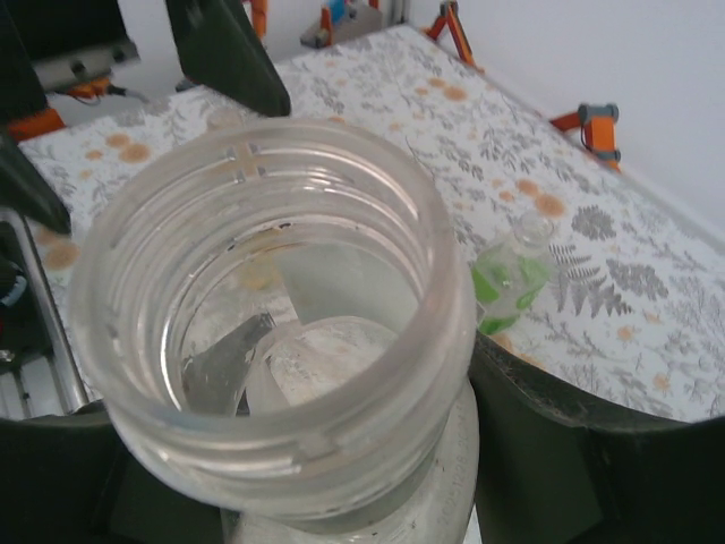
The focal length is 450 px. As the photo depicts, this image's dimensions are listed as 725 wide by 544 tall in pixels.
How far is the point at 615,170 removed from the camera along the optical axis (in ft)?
2.17

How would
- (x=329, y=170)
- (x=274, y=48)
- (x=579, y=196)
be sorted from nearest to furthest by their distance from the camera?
(x=329, y=170)
(x=579, y=196)
(x=274, y=48)

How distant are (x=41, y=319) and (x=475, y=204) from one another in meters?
0.52

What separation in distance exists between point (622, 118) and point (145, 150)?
679mm

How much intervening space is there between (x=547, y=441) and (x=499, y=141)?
2.161 feet

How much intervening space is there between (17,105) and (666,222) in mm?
679

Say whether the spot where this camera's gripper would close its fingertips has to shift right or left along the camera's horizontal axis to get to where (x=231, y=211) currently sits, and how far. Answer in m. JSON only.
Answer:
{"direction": "left", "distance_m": 0.030}

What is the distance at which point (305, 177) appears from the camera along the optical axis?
0.11 m

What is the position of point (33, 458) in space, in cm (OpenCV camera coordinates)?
(-3.6, 2.0, 4.8)

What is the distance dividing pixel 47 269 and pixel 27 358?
113mm

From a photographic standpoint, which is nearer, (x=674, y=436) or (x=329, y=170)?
(x=674, y=436)

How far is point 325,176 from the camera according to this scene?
0.352 ft

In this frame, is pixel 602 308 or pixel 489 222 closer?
pixel 602 308

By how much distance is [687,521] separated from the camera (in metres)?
0.05

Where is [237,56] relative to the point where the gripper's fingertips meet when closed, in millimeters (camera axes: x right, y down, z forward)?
(-53, -111, 40)

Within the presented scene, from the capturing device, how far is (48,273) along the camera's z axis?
495 mm

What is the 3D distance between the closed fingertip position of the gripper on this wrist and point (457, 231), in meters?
0.43

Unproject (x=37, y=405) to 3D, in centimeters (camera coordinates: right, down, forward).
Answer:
(-30.6, 12.6, 41.4)

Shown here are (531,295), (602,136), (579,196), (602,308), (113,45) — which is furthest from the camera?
(602,136)

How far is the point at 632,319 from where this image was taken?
0.50m

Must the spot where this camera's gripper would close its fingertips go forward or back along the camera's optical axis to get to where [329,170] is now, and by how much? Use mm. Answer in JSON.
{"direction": "back", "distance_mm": 43}

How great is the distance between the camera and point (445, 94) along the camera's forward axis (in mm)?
730

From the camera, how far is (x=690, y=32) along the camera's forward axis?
1.718ft

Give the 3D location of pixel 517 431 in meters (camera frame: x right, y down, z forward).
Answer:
(0.029, 0.031, 0.085)

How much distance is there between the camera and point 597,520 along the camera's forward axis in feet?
0.20

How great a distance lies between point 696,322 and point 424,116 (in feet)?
1.49

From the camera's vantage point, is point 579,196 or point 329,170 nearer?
point 329,170
